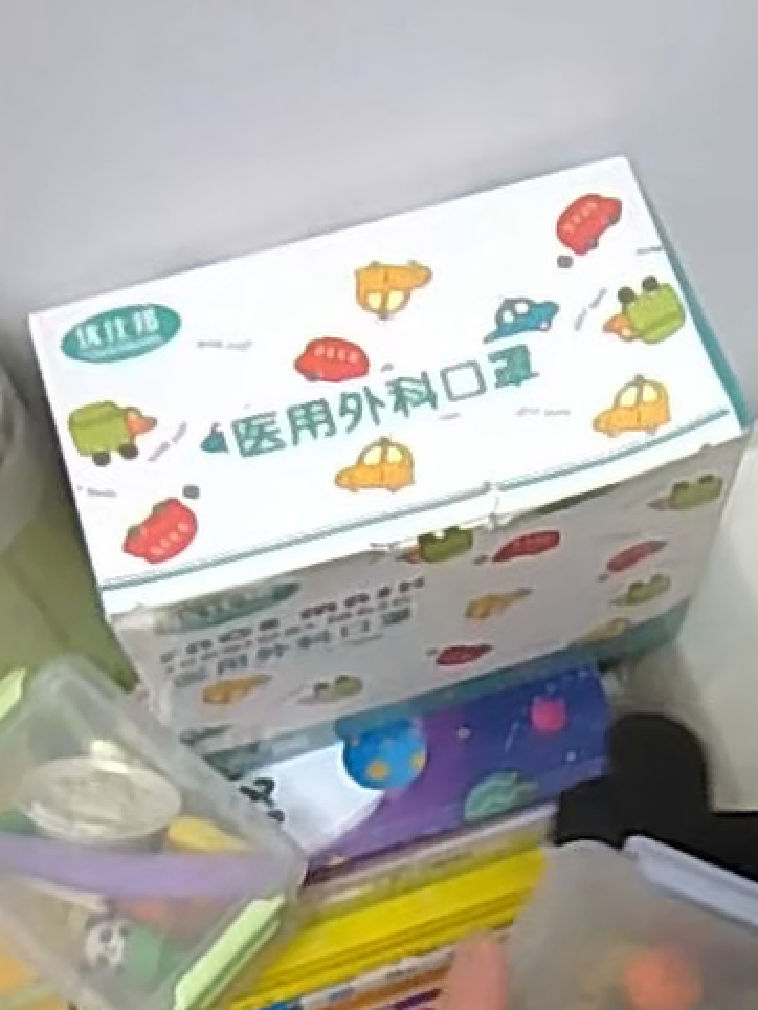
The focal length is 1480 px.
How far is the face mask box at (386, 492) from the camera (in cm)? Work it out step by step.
Edges: (86, 556), (732, 378)
Real size ≈ 21.8 cm
Size in the image = √((732 − 86)² + (556 − 378)²) = 670 px
Distance = focal length × real size ÷ size in the image = 1480 × 21.8 ÷ 670 = 48.2 cm
